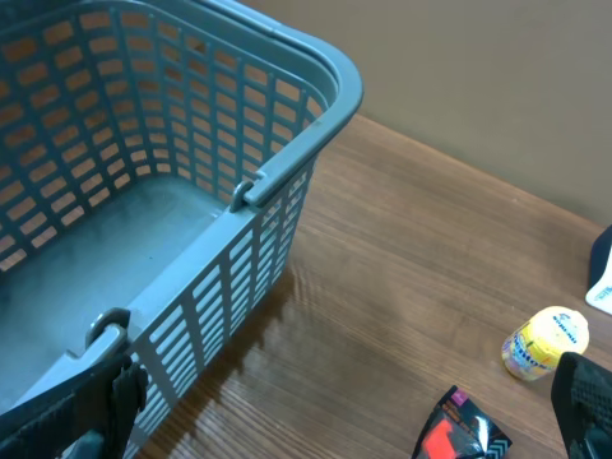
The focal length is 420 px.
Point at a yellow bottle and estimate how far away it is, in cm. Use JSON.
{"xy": [552, 335], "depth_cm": 43.1}
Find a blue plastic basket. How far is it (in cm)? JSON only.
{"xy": [140, 115], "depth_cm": 47.5}
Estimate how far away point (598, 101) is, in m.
0.567
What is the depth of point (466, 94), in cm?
65.1
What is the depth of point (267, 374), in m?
0.453
